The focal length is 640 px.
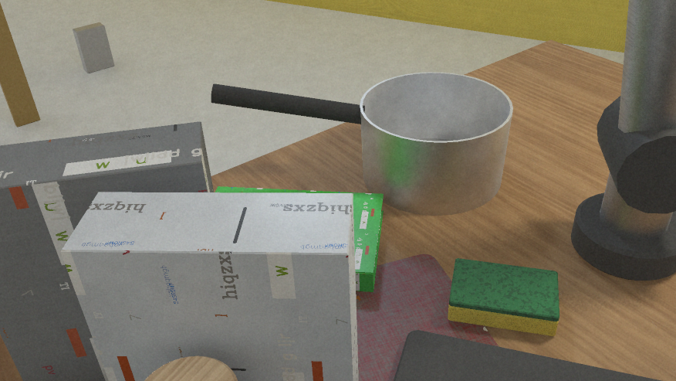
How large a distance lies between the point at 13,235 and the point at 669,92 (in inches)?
19.99

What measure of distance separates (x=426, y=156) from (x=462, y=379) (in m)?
0.241

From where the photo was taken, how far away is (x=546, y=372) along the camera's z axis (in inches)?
20.16

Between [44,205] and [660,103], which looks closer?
[44,205]

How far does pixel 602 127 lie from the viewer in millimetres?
611

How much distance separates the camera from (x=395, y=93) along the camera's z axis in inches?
31.13

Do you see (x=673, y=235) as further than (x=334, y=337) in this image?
Yes

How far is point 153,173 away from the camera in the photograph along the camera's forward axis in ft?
1.380

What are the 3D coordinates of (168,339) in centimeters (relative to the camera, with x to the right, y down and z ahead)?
(-10.4, 9.2, 39.4)

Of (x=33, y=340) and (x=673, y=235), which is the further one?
(x=673, y=235)

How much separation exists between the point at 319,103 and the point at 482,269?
0.855 feet

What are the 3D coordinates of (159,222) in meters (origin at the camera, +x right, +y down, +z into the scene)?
(-0.105, 0.019, 0.375)

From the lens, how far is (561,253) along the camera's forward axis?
647mm

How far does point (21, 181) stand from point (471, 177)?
440mm

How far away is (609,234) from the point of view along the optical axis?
2.017 ft

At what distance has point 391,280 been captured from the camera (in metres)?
0.623

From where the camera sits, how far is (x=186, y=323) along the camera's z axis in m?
0.384
